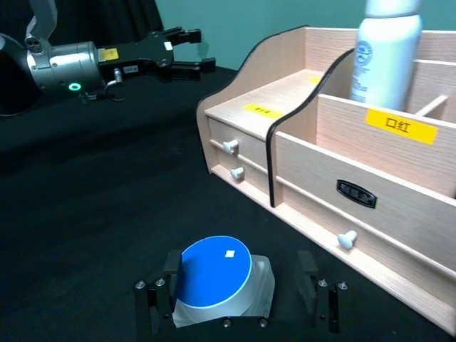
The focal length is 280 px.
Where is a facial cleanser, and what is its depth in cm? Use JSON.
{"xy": [385, 53], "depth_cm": 20.6}
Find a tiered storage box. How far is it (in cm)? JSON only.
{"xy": [335, 142], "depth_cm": 26.2}
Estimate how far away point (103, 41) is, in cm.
92.0
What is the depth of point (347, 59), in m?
0.26
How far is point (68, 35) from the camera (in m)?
0.83
